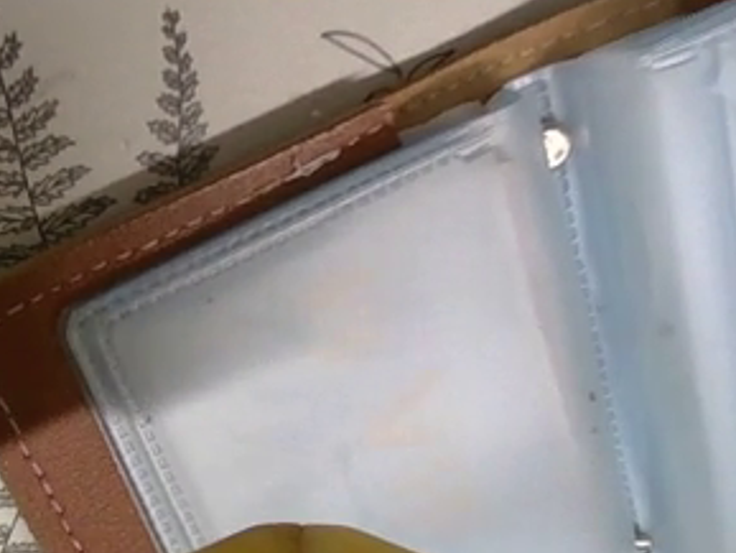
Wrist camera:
Prompt: Where along the depth axis is the surface at (291,490), counting from the camera?
1. 124 millimeters
2. 228 millimeters
Response: 1.

Prompt: How far back from the lens is the surface at (169,452)?
1. 67 millimeters
2. 115 millimeters
Response: 2.

Prompt: Find the depth of the surface at (266,421).
1. 25 millimeters
2. 120 millimeters
3. 55 millimeters
4. 262 millimeters
Response: 2.

Prompt: How much further from the lens than the surface at (77,309) is the surface at (390,526)?
1. 13 millimeters
2. 28 millimeters
Response: 2.

